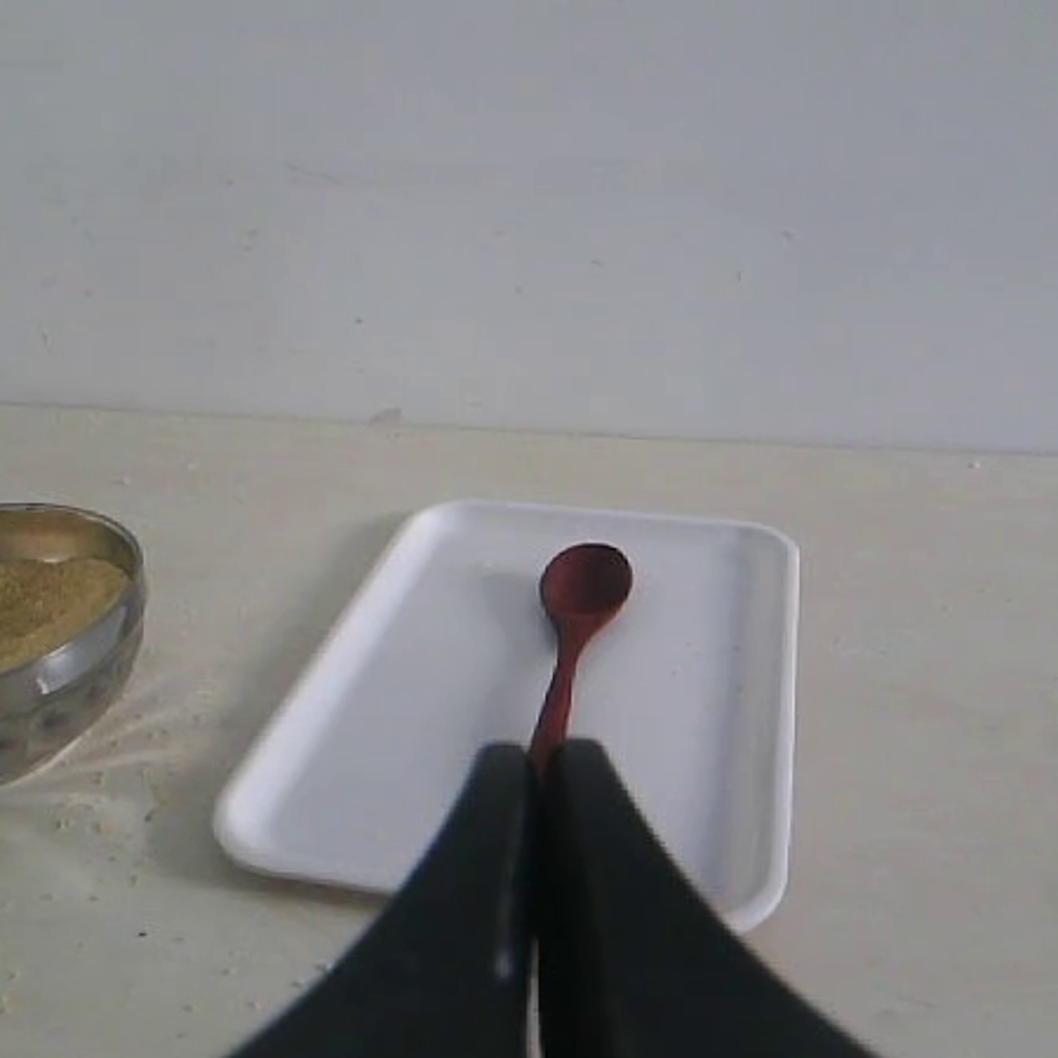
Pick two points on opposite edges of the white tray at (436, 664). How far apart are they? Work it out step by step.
True span ≈ 19.7 cm
Opposite edges: (303, 680), (794, 732)
Span in the image = √((794 − 303)² + (732 − 680)²) = 494 px
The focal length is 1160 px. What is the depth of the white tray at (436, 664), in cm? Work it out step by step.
Depth = focal length × true span / span in the image = 1160 × 19.7 / 494 = 46.3 cm
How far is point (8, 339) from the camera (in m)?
0.738
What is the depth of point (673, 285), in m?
0.650
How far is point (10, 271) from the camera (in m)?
0.712
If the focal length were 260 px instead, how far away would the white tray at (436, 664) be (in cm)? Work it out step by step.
Depth = focal length × true span / span in the image = 260 × 19.7 / 494 = 10.4 cm
